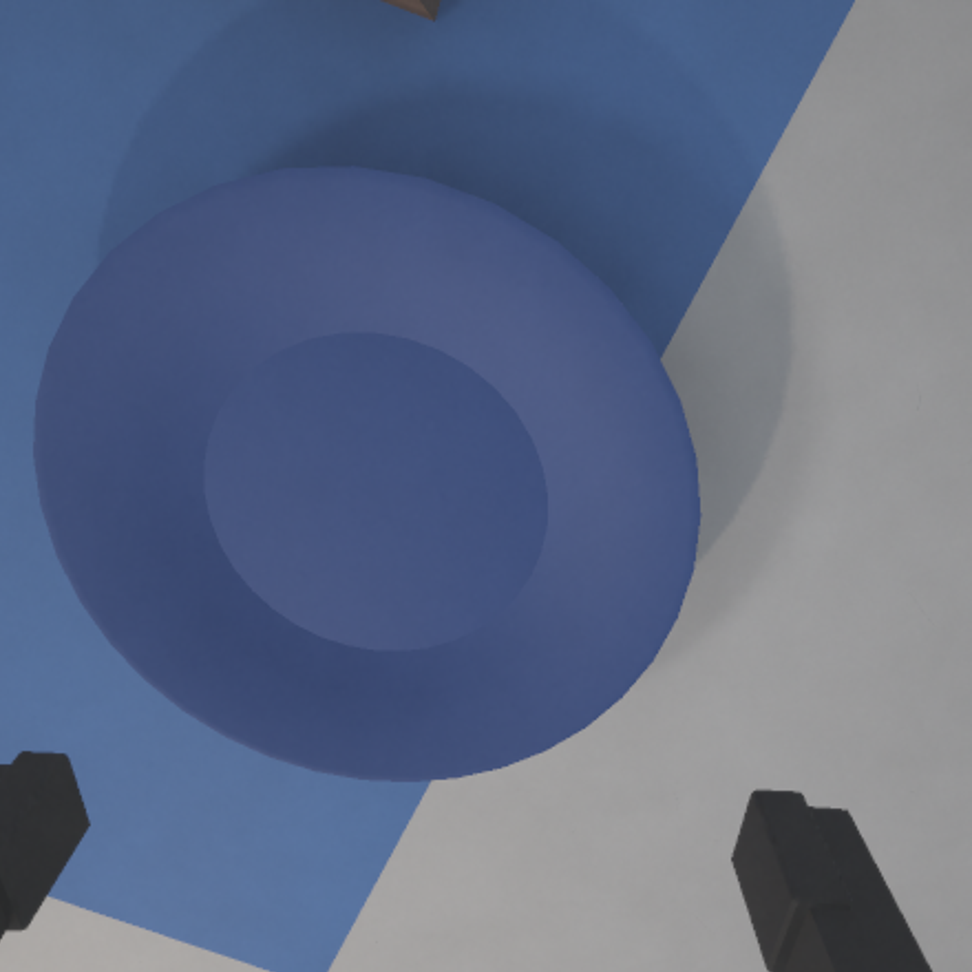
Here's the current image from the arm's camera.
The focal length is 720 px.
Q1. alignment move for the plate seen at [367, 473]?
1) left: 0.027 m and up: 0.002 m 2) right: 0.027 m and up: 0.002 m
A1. 1

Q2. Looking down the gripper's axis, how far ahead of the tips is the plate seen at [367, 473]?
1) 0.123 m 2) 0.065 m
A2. 1

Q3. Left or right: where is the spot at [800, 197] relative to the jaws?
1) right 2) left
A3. 1

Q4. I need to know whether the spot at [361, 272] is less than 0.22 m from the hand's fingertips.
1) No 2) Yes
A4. 2

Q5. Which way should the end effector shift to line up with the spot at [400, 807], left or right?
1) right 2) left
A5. 2

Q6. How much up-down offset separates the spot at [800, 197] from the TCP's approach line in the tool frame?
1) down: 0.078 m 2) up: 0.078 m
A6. 2

